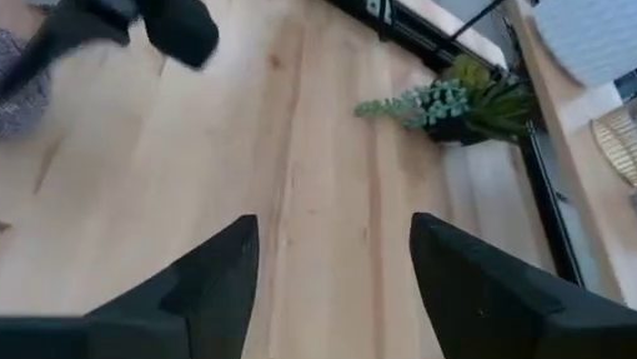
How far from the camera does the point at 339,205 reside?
0.378 metres

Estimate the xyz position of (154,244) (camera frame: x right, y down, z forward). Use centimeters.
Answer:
(-10.9, 4.3, 26.6)

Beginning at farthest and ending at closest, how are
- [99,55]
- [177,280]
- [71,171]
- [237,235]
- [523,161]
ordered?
[523,161] → [99,55] → [71,171] → [237,235] → [177,280]

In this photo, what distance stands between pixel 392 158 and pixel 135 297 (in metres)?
0.410

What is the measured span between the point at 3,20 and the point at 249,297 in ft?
0.987

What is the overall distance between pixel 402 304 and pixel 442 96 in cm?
23.6

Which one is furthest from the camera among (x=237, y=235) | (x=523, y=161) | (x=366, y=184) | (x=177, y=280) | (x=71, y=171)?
(x=523, y=161)

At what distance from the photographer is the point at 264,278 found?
0.994 ft

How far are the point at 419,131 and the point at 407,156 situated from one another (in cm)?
5.4

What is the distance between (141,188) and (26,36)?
5.35 inches

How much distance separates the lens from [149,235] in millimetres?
267

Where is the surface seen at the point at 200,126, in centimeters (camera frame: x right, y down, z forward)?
(-9.6, -4.3, 32.6)

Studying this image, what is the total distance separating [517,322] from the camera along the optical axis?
65 mm

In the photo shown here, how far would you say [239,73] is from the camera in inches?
14.82

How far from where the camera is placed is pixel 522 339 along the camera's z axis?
0.064 metres

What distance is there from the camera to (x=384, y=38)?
1.822 ft

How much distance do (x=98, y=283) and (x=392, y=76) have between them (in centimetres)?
41.8

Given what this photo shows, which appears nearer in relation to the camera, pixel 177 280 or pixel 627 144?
pixel 177 280

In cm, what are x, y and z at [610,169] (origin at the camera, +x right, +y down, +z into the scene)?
(27.0, -1.0, 38.8)

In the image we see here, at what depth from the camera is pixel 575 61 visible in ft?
1.412

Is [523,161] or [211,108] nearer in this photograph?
[211,108]

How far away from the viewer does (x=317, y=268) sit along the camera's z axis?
0.335 m
